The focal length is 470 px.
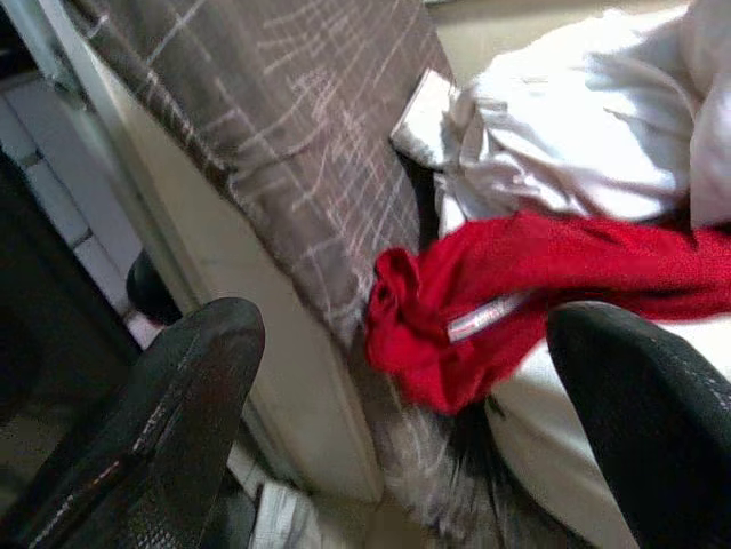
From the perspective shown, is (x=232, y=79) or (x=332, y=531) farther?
(x=332, y=531)

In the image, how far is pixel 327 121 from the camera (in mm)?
309

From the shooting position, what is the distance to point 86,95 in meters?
0.418

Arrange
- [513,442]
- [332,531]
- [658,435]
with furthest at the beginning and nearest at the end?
[332,531], [513,442], [658,435]

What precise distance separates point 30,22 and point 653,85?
19.32 inches

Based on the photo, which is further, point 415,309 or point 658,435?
point 415,309

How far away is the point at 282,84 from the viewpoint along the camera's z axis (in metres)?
0.270

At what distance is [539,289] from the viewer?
242mm

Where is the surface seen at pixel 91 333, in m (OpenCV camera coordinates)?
(-0.294, 0.061, 0.489)

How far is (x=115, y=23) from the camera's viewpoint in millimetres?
223

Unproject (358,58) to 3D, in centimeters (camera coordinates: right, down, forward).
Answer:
(-0.9, -17.5, 37.3)

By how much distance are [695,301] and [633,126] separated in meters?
0.145

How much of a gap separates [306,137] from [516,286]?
146 millimetres

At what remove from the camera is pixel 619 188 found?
303mm

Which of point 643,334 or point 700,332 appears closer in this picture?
point 643,334

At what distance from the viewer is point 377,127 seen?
382 millimetres

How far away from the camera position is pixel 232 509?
74.8 centimetres

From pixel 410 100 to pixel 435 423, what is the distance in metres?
0.293

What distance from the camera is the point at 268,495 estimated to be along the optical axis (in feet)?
2.665

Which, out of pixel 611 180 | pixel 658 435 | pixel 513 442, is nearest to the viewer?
pixel 658 435

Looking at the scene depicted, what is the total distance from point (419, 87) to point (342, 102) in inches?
5.10

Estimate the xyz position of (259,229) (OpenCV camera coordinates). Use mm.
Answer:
(-65, -28, 276)

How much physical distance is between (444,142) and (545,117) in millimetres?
92
